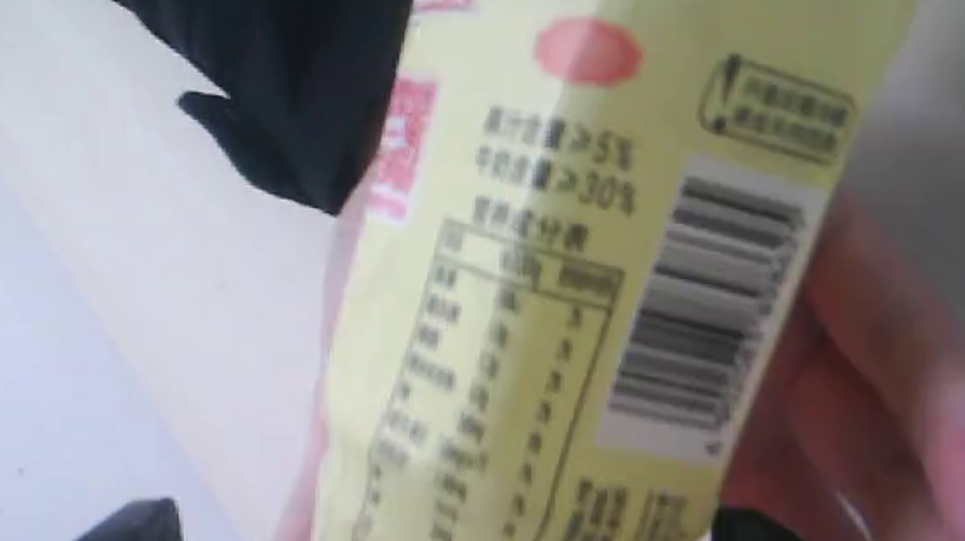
Measured along its longest side, the black barcode seen at (731, 238) is about 0.024 m.
The vector from the yellow label seen at (618, 134) to the black barcode seen at (731, 238) has a length of 0.015 m.
The black barcode seen at (731, 238) sits 0.082 m from the camera.
